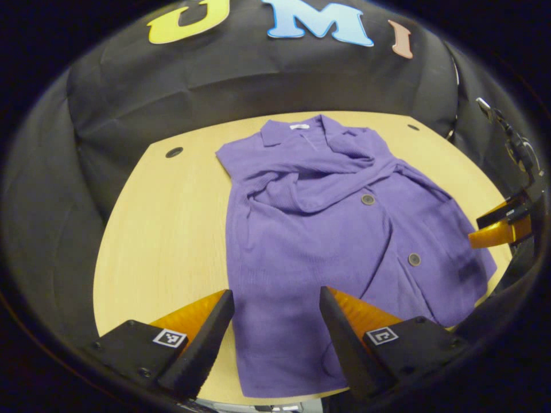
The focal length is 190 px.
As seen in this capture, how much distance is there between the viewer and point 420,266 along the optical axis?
18.5 cm

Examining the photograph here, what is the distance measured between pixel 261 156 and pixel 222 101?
1.223 feet

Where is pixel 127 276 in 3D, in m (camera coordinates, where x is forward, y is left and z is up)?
(0.218, 0.258, -0.136)

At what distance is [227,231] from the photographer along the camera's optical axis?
260mm

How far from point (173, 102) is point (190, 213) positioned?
0.537 metres

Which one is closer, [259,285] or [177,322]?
[177,322]

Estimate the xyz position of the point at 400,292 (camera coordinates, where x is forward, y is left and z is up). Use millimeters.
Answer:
(167, -159, -123)

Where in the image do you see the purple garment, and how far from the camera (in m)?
(332,229), 0.250 m

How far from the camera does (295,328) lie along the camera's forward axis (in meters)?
0.160

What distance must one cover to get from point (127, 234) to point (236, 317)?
296 millimetres

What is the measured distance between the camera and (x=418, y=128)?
548 millimetres

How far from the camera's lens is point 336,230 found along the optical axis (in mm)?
249

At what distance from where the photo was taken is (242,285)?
205mm

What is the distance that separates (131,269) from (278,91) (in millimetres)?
722

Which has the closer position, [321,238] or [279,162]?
[321,238]

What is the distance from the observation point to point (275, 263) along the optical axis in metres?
0.223

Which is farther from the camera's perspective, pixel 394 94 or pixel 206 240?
pixel 394 94

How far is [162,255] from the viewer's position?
24.8 centimetres
